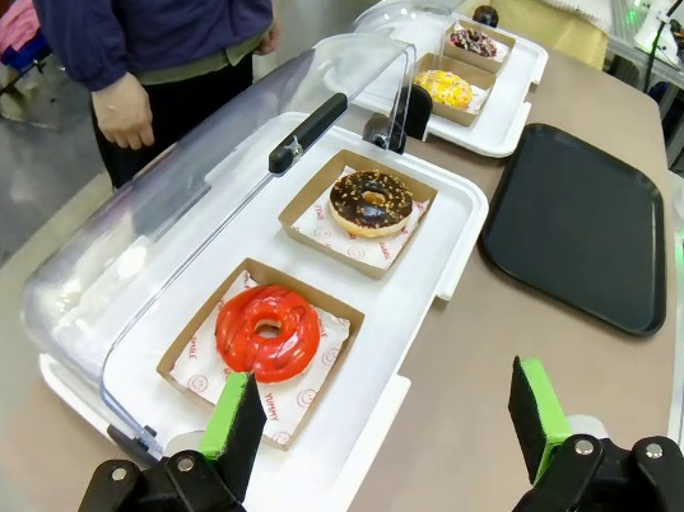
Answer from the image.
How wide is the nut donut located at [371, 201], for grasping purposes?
roughly 92 mm
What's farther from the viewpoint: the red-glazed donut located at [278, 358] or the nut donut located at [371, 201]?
the nut donut
